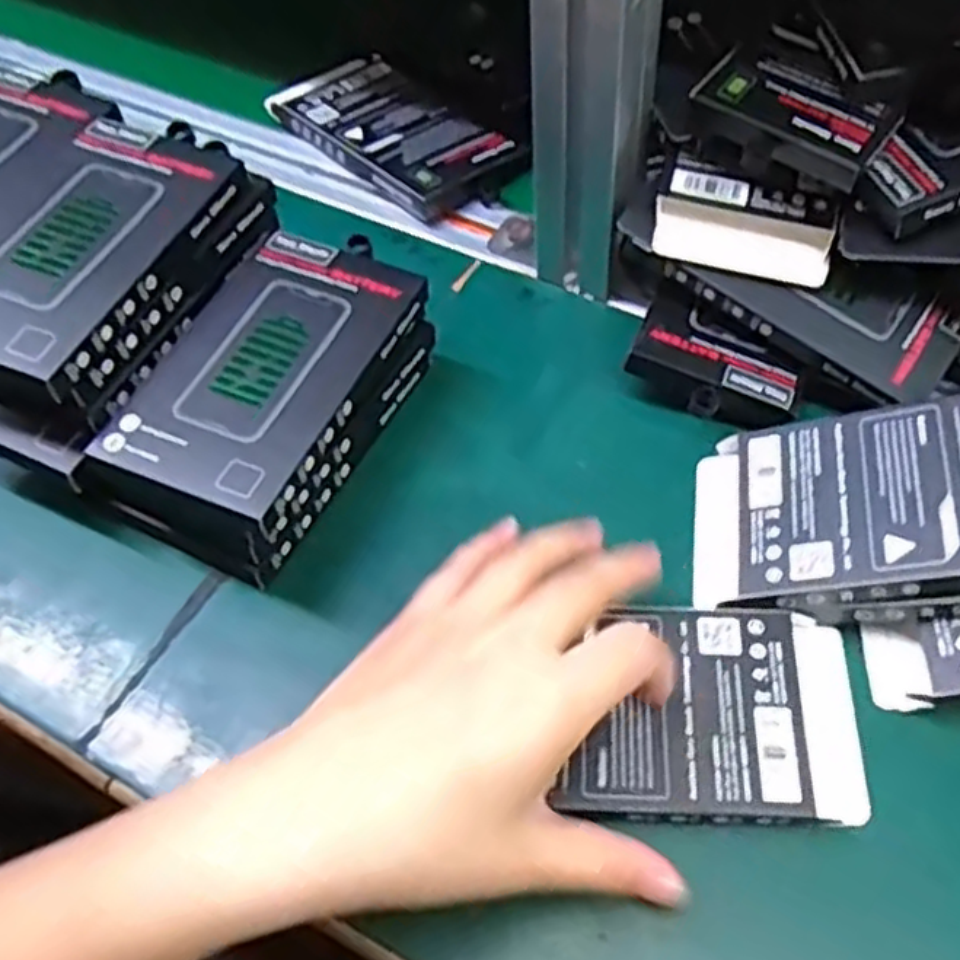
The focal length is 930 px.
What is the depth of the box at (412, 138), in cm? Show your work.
Edge pixels: (305, 78), (495, 192)
True span ~ 12.7 cm
Apparent span = sqrt((495 - 305)**2 + (192 - 78)**2) = 222 px
Depth = focal length * true span / apparent span = 930 * 12.7 / 222 = 53.2 cm
